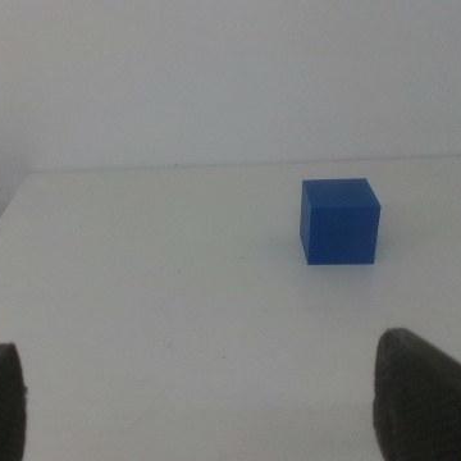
what's the side-to-side gap from the fingers to the blue cube
Tell me briefly.
Just about 11.4 centimeters to the right.
What's the approach distance from the fingertips to the blue cube? Tell me briefly.
Approximately 31.7 centimeters.
